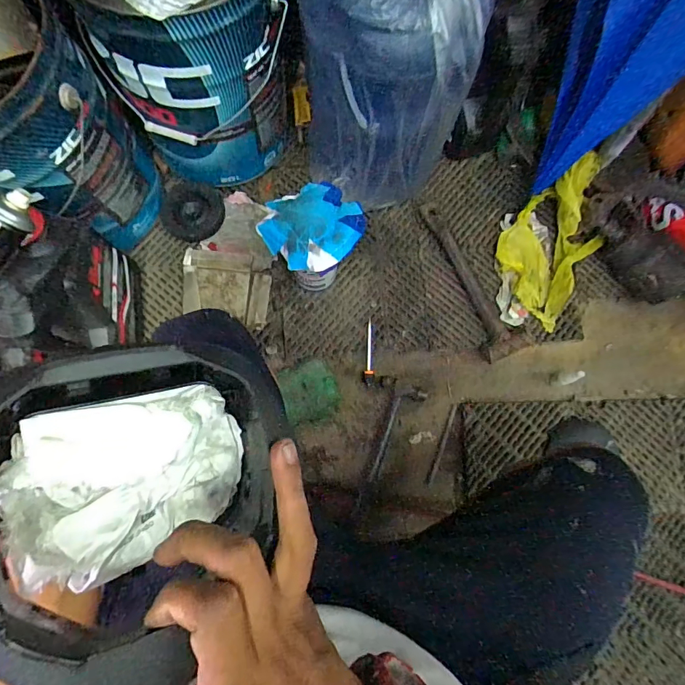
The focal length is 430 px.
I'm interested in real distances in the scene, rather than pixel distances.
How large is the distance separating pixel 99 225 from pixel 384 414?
59.9 cm

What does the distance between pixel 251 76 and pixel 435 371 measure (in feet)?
1.928

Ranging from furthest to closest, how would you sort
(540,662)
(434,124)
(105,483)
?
(540,662)
(434,124)
(105,483)

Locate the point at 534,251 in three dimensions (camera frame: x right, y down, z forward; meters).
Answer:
(0.373, -0.176, 0.839)

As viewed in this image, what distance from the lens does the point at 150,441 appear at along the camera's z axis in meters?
0.241

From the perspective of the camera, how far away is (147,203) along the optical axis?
0.825 metres

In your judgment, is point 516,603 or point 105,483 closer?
point 105,483

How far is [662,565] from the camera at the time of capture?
0.762 m

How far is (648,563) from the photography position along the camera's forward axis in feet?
2.487

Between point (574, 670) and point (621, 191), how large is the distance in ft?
2.789

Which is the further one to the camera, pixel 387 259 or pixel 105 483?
pixel 387 259

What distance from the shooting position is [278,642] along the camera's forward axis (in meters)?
0.209

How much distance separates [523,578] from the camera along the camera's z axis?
0.788 m

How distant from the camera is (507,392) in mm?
830

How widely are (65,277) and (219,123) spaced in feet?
1.103

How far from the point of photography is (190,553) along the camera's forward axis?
0.692 ft

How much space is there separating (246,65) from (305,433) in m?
0.602

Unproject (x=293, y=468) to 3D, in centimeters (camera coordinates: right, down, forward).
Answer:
(-2.7, 6.8, 23.5)

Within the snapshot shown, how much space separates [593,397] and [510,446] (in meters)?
0.192

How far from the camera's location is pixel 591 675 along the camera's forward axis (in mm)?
729

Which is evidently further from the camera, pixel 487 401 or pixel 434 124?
pixel 487 401

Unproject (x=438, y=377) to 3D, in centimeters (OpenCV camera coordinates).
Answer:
(18.7, 6.8, 84.0)

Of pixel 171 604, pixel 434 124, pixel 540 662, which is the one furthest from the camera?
pixel 540 662
